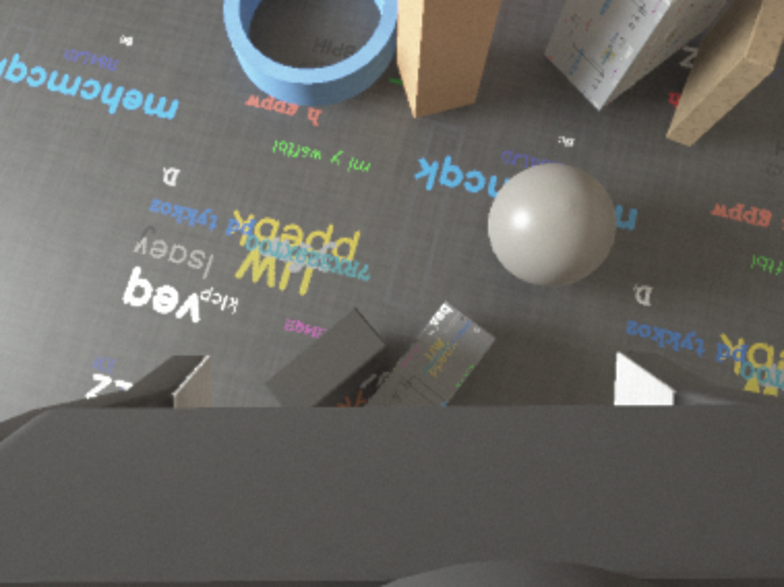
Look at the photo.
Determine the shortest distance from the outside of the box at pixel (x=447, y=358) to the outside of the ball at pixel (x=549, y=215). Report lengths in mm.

30mm.

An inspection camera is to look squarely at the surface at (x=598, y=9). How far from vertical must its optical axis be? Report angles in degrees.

90 deg.

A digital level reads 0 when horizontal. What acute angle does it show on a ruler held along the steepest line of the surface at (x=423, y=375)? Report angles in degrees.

0 deg.

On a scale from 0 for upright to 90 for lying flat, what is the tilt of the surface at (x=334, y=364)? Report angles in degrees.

90 deg.

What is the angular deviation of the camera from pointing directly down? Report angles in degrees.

11 deg.

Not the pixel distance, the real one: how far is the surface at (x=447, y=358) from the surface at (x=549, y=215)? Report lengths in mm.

75mm.

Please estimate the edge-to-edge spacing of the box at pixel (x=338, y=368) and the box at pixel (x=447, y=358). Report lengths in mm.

5mm.

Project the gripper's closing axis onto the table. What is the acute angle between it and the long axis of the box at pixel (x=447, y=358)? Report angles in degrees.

51 deg.

